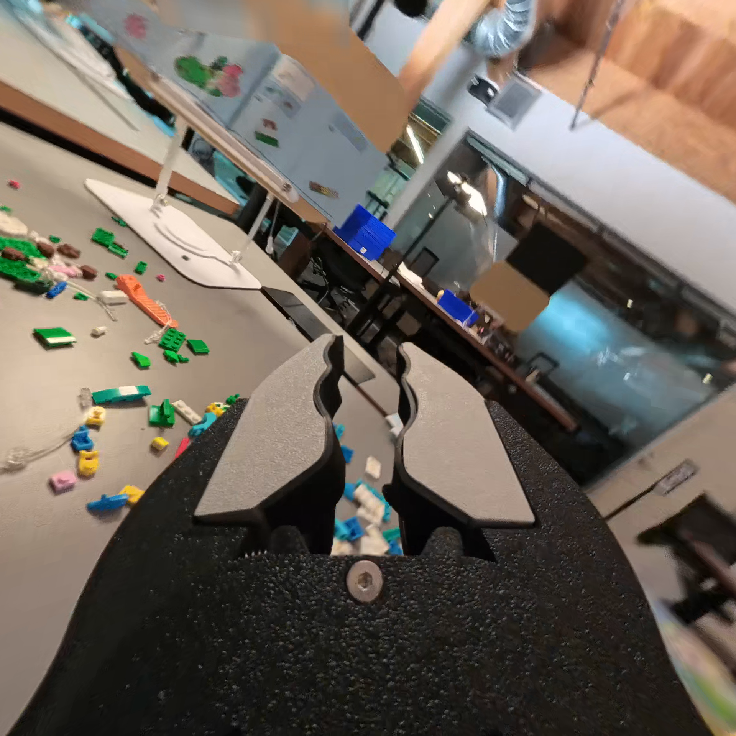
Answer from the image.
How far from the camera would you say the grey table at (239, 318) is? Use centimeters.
The camera is 41.6 centimeters from the grey table at (239, 318).
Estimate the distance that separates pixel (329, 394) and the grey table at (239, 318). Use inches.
approx 14.3 inches
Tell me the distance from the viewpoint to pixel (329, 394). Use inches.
It's 3.9 inches away.
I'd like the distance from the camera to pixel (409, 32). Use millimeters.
It's about 3405 millimeters away.
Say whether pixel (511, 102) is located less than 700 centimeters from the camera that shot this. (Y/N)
Y
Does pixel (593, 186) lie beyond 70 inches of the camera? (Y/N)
Y
